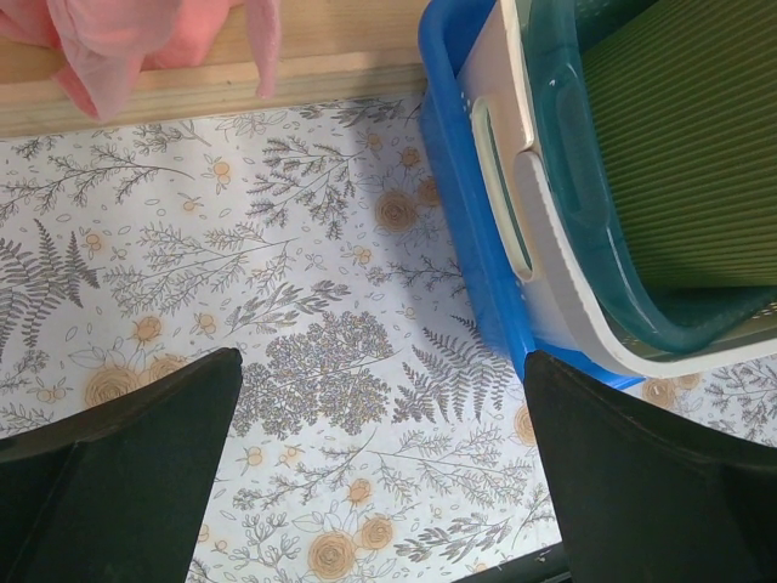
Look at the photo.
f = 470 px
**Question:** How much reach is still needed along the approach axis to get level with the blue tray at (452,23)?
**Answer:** The blue tray at (452,23) is 27.8 centimetres ahead.

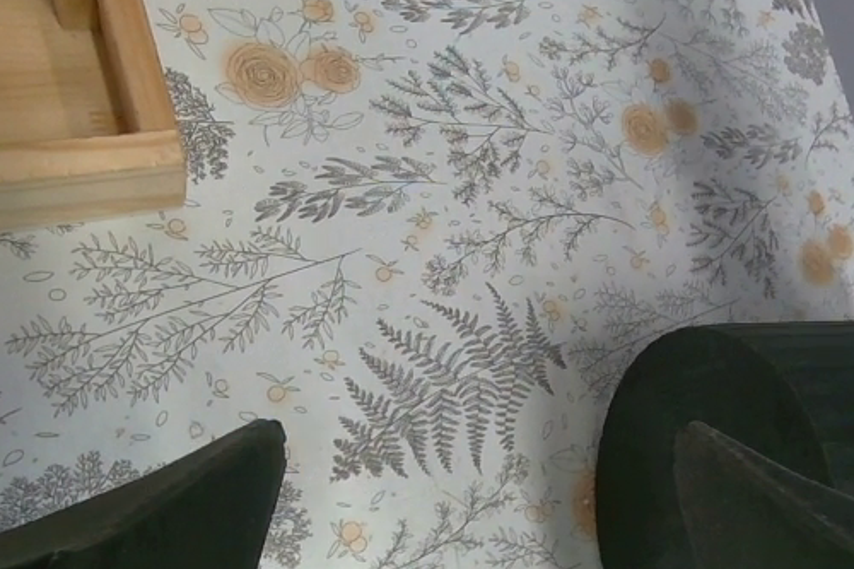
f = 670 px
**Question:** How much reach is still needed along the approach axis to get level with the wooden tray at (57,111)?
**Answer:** The wooden tray at (57,111) is 20.6 centimetres ahead.

